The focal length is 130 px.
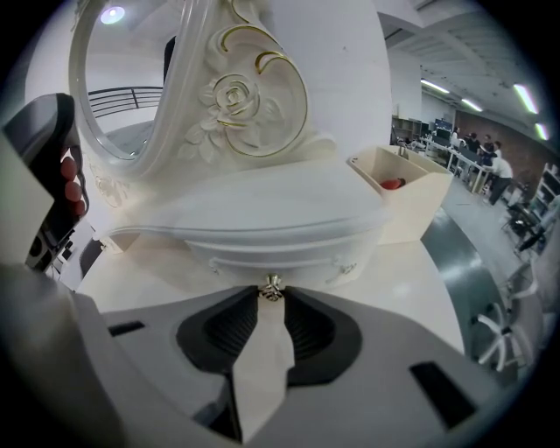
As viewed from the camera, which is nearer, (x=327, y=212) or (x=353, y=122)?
(x=327, y=212)

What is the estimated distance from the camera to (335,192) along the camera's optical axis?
10.2 cm

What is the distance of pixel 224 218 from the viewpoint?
0.10 meters

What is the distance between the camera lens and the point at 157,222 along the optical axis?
0.411 ft

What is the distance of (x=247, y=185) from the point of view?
14.5 cm

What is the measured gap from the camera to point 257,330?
106mm

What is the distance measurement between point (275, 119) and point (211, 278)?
22.9 centimetres

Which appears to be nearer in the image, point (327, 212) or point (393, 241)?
point (327, 212)

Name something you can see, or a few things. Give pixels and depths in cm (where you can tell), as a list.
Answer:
- drawer (280, 265)
- dressing table (254, 210): 10.3 cm

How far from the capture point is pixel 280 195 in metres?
0.11

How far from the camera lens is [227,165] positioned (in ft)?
0.63

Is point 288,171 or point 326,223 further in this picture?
point 288,171

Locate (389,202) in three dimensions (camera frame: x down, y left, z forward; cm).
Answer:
(-2.1, -11.3, 10.9)

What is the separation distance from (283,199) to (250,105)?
12.2 centimetres

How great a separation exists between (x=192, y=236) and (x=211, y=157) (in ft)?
0.47

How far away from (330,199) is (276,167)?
0.357 ft

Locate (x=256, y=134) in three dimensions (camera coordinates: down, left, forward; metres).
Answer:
(-0.119, 0.028, 0.155)

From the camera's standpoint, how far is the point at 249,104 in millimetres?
119
